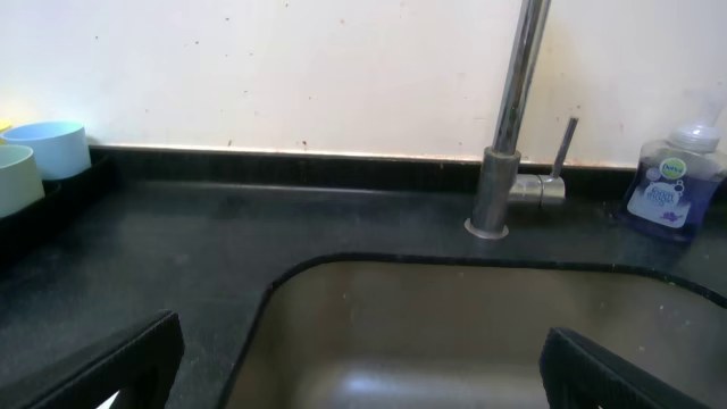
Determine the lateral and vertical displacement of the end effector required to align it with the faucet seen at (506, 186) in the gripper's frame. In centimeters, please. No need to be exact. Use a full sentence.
Aligning the claw with the faucet seen at (506, 186) in the end effector's frame takes 14 centimeters right and 8 centimeters down.
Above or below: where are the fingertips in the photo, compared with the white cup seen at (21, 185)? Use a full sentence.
The fingertips appear below the white cup seen at (21, 185) in the photo.
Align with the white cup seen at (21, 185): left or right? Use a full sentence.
Relative to the end effector, the white cup seen at (21, 185) falls on the left.
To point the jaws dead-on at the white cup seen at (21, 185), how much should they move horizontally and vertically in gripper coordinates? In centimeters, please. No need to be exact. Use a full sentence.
The in-plane displacement from the gripper axis to the white cup seen at (21, 185) amounts to 34 centimeters left and 7 centimeters down.
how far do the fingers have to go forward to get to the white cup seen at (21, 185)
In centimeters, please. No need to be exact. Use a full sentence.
Projected onto the approach axis, the distance from the fingertips to the white cup seen at (21, 185) comes to 25 centimeters.
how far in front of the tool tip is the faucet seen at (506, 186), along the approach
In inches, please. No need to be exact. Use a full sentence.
The gripper's remaining advance to be level with the faucet seen at (506, 186) is 11 inches.
